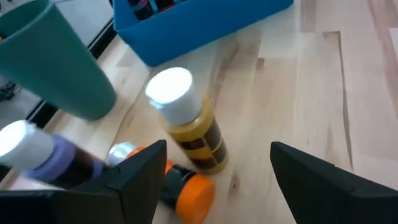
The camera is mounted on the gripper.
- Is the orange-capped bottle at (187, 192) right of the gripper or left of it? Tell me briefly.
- Confirmed: left.
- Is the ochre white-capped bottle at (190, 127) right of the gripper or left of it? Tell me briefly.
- Confirmed: left.
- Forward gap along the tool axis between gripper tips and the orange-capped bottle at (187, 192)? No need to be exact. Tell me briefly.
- 18 mm more.
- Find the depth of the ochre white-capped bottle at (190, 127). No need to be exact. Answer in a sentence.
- I'd say 120 mm.
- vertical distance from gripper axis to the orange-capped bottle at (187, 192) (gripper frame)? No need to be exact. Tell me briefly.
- A correction of 46 mm down.
